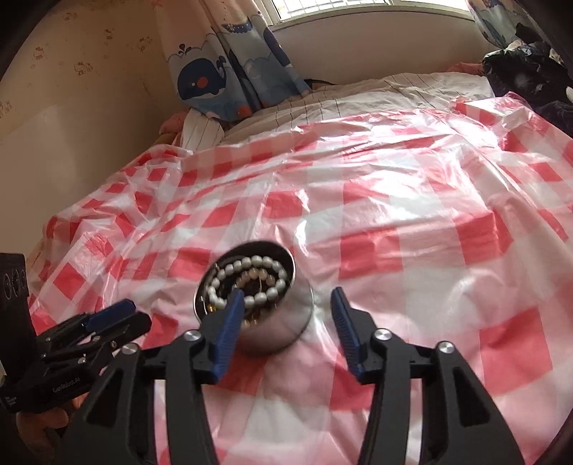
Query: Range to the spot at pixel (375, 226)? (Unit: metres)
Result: 0.205
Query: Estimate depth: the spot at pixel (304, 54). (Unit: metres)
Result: 0.733
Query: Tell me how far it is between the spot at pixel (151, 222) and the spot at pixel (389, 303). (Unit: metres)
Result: 0.553
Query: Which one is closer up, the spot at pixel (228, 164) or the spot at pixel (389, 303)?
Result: spot at pixel (389, 303)
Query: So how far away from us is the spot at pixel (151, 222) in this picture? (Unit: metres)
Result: 0.488
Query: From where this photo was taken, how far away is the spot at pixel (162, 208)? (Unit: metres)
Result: 0.516
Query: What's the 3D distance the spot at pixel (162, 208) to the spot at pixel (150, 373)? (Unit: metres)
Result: 0.553
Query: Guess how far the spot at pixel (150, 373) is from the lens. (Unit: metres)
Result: 0.060
